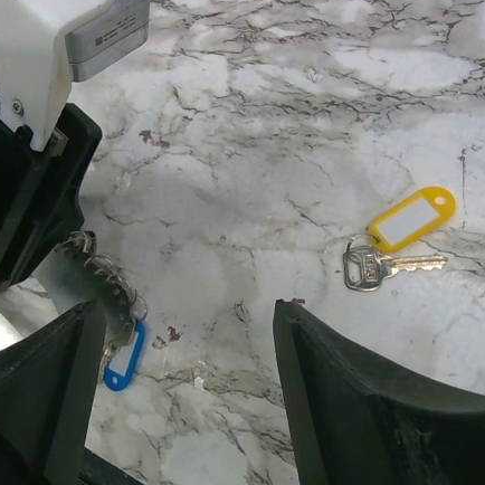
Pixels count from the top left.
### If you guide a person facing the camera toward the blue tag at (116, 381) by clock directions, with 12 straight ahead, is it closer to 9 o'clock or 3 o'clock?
3 o'clock

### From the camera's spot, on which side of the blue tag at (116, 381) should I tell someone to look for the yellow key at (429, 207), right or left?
right

